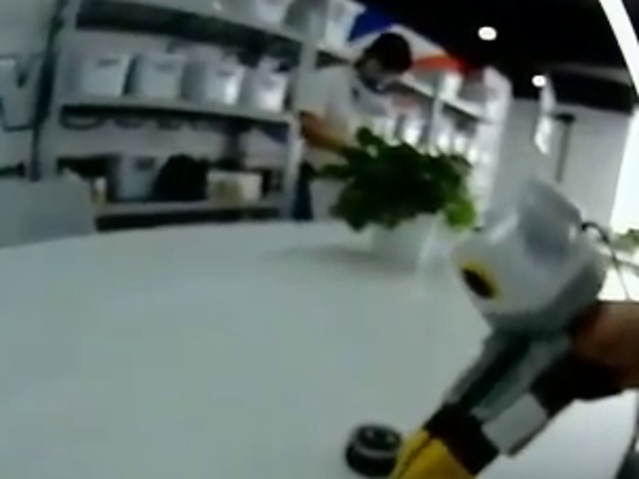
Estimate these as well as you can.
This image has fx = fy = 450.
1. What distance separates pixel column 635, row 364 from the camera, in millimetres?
212 mm.
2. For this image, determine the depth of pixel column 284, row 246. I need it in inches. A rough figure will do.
42 in.
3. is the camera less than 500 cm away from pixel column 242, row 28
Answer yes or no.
Yes.
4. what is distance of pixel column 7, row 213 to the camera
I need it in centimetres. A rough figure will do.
106 cm.
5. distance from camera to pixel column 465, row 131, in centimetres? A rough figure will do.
434 cm.
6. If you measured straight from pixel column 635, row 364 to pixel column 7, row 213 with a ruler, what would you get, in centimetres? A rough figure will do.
139 cm.
